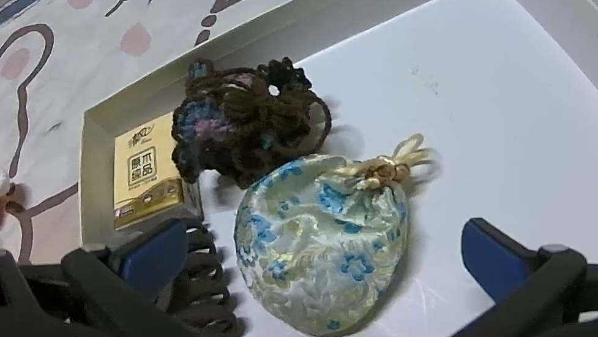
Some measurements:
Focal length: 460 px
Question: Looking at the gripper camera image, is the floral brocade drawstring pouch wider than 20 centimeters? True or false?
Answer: false

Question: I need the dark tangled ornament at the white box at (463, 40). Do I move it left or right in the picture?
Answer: right

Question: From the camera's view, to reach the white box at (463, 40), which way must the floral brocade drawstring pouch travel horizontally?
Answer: right

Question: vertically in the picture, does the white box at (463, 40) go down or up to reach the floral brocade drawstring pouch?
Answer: down

